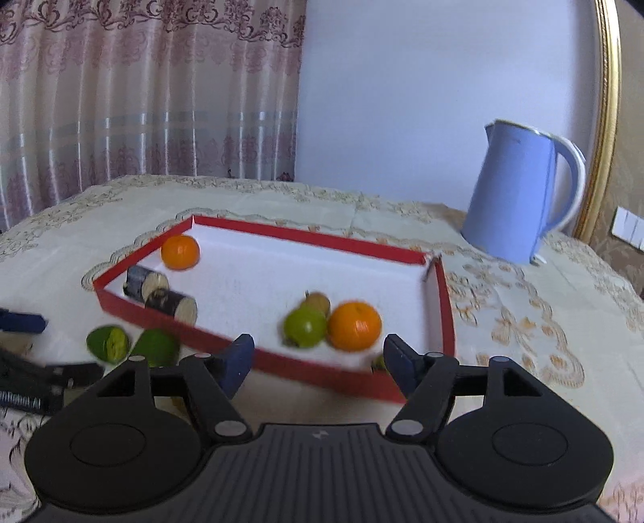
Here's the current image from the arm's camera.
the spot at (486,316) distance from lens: 29.2 centimeters
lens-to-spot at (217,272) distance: 31.8 centimeters
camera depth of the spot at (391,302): 29.9 centimeters
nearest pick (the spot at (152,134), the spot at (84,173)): the spot at (84,173)
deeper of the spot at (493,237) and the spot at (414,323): the spot at (493,237)
